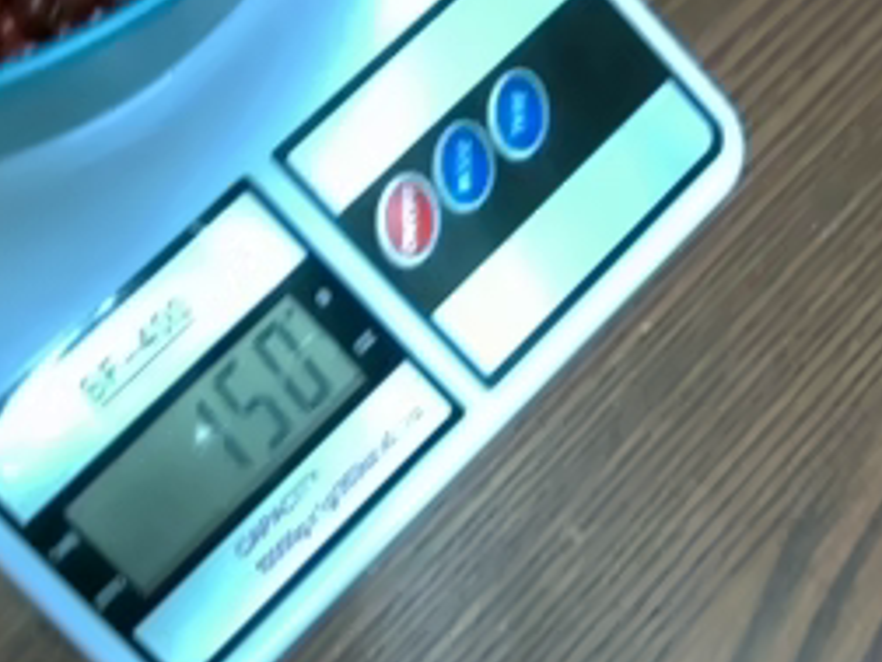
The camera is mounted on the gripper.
If the camera turned toward the display and badly overshot, from which edge of the view would the display leave, left or right?
A. left
B. right
B. right
Is the display neither right of the centre nor in the exact middle of the photo?
A. yes
B. no
A. yes
